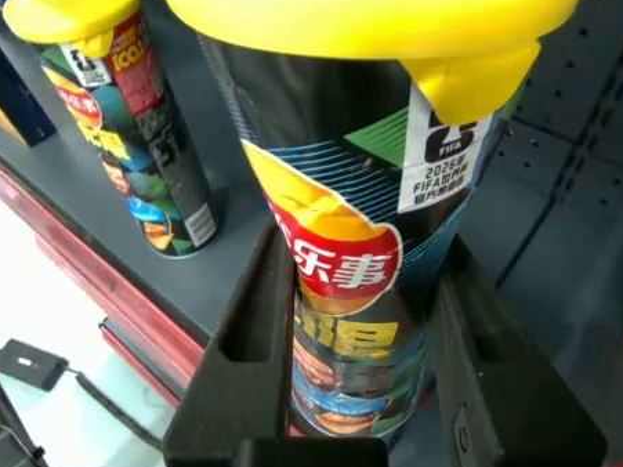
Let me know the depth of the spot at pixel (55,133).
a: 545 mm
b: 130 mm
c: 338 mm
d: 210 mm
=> a
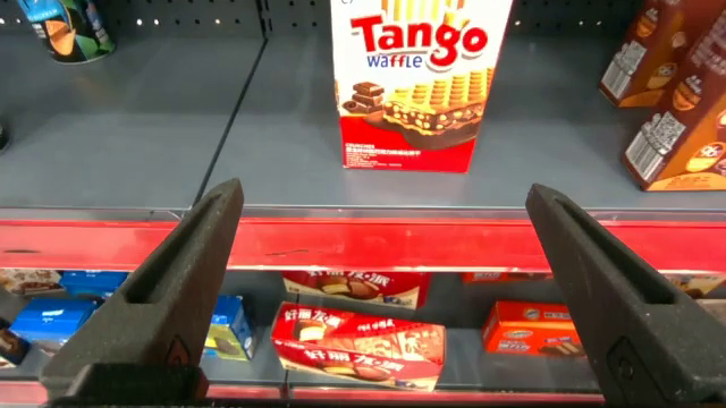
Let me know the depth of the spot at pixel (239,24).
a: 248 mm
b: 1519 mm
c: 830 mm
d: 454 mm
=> d
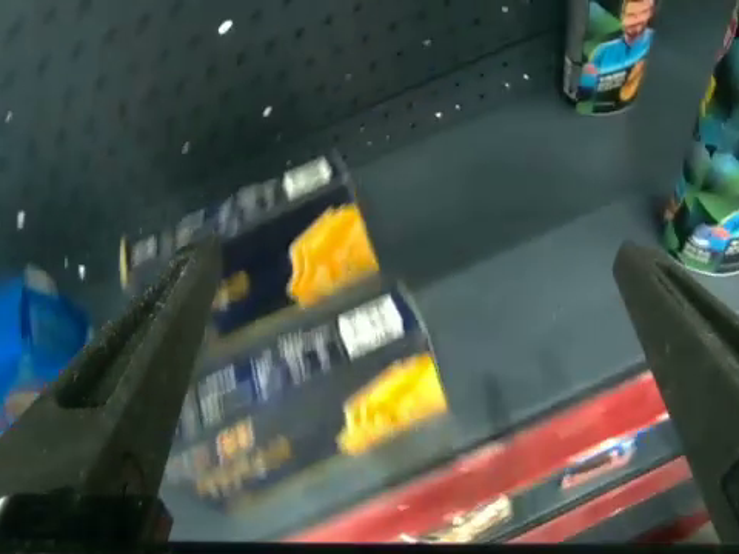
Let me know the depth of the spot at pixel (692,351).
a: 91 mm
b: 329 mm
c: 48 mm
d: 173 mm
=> a
